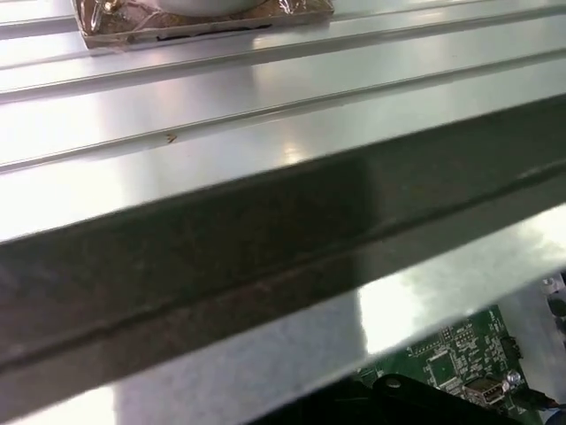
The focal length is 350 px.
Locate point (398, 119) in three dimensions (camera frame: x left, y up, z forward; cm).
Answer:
(-8.2, 6.8, 24.5)

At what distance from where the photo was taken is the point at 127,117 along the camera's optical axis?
20.1cm

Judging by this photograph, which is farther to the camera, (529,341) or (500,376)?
(529,341)

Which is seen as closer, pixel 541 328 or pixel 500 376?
pixel 500 376

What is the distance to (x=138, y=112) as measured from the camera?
0.203 metres

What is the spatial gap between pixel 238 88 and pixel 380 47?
112mm

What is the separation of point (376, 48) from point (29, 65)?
21.9 cm

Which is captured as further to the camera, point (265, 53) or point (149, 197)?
point (265, 53)

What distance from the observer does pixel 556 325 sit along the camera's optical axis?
0.235 meters

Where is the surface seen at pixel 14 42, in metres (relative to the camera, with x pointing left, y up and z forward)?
(0.148, 0.097, 0.193)

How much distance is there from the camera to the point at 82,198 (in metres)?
0.188

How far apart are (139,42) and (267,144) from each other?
97mm

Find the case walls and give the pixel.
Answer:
(266, 240)

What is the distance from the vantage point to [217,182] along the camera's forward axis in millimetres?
206

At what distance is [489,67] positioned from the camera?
0.900 feet

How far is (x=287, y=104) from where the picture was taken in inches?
8.90

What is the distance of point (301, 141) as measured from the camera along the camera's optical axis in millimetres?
224

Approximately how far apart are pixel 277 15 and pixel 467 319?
0.725 ft
